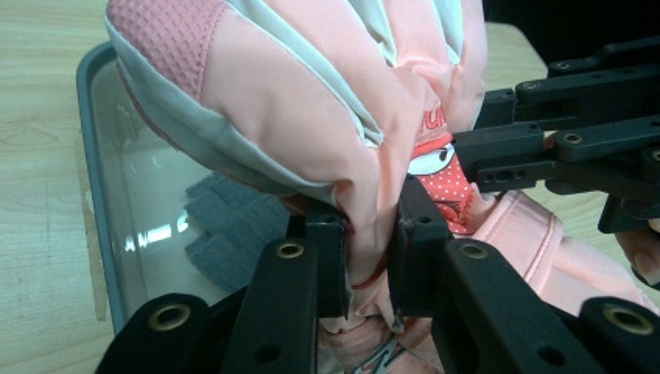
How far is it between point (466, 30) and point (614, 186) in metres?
0.065

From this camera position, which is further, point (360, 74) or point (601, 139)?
point (601, 139)

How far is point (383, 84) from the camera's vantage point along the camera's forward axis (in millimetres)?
80

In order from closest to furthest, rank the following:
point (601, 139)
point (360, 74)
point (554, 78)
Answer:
point (360, 74) < point (601, 139) < point (554, 78)

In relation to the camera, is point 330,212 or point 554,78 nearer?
point 330,212

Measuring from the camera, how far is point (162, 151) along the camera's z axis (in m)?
0.276

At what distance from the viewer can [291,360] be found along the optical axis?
0.152 feet

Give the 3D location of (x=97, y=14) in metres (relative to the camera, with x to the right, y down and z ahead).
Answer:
(-0.221, -0.163, 0.317)

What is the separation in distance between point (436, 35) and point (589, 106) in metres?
0.088

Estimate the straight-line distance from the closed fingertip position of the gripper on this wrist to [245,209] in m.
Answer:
0.180

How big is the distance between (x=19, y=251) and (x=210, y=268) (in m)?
0.118

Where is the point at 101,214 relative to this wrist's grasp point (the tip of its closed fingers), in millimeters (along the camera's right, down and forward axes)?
(-121, 6, 50)

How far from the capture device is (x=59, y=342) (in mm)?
203

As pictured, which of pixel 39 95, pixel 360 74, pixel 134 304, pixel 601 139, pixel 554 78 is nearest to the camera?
pixel 360 74

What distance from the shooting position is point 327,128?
0.246 ft

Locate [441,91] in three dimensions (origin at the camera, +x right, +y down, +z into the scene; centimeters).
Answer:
(3.1, -2.7, 9.5)

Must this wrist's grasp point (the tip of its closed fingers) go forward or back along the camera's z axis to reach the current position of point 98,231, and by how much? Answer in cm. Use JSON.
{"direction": "forward", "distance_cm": 4.6}

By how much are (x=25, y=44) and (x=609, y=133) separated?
39.5 cm

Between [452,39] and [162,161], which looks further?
[162,161]

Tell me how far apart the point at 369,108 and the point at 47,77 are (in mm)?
316

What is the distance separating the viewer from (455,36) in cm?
9.4

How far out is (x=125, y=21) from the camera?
0.211 ft

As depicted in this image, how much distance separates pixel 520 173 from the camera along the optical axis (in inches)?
3.91

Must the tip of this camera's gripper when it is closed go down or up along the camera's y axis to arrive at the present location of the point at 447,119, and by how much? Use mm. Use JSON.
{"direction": "up", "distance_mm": 28}

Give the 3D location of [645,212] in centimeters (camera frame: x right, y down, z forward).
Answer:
(9.8, 0.8, 10.4)

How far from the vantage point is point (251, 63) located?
7.0 cm
